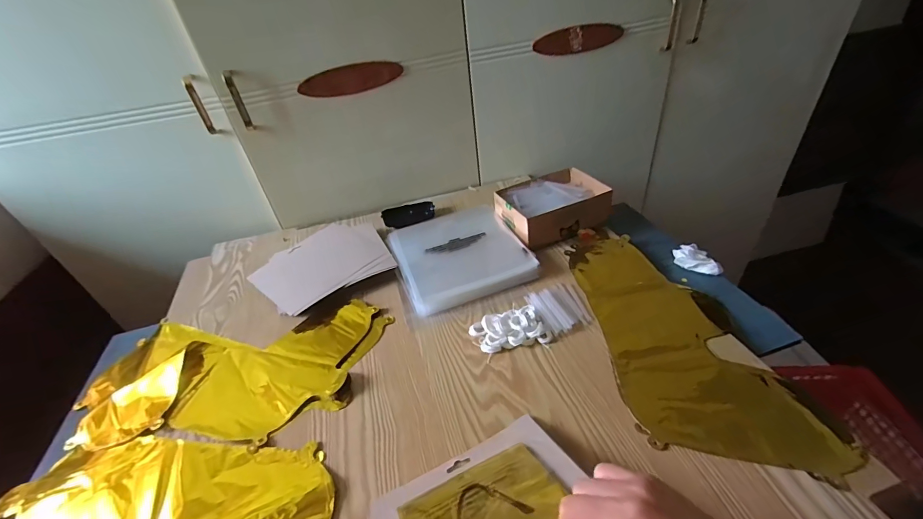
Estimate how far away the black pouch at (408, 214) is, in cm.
81.8
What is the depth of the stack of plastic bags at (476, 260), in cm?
69.4
